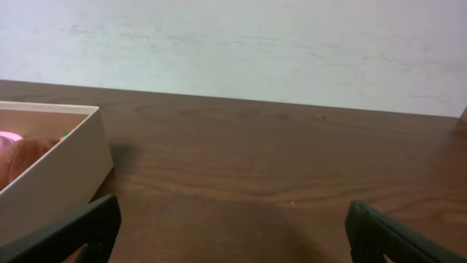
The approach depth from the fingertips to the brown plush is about 140 millimeters.
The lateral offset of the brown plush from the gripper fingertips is 216 millimeters left.
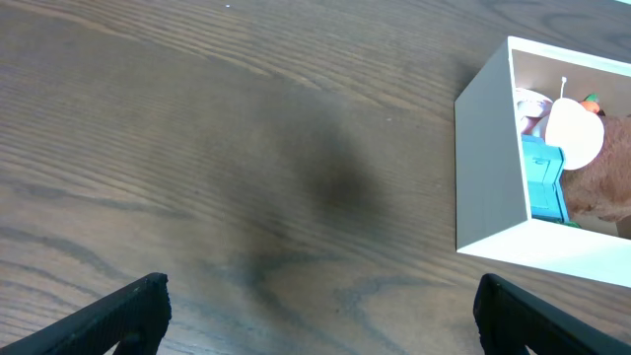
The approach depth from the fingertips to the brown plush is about 191 millimeters.
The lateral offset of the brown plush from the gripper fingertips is 259 millimeters right.
